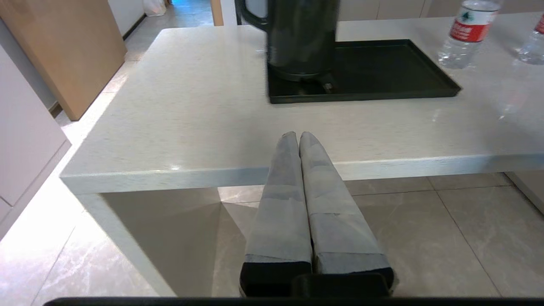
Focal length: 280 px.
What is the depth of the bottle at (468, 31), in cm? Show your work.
Actual size ≈ 6.3 cm
Edges: (453, 23), (483, 39)
Size in pixels = √((483 - 453)² + (39 - 23)²) = 34 px
Distance from the camera = focal length × actual size / size in pixels = 280 × 6.3 / 34 = 51.9 cm
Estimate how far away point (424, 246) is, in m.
1.182
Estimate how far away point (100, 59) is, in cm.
226.4
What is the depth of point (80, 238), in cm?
126.5
